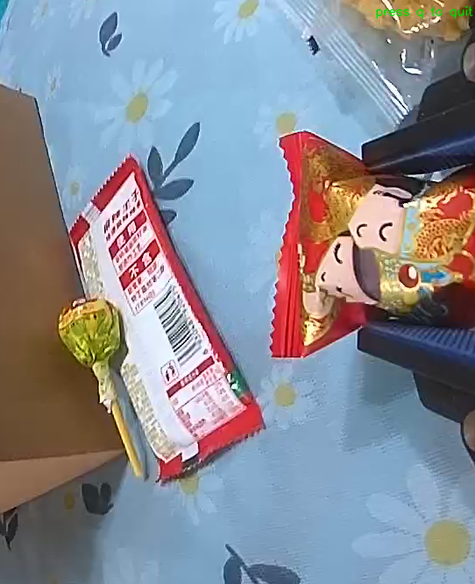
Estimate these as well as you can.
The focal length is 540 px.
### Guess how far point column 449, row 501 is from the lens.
14.4 centimeters

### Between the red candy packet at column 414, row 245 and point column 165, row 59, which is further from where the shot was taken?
Point column 165, row 59

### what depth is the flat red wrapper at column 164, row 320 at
21.0 centimeters

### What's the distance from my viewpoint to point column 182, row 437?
20.0 centimeters

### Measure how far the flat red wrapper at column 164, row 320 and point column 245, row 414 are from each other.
5.1 centimeters

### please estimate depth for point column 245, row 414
18.6 centimeters

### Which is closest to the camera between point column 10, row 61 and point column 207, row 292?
Point column 207, row 292

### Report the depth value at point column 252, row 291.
19.5 centimeters

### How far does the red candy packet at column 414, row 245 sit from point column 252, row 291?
10.4 centimeters

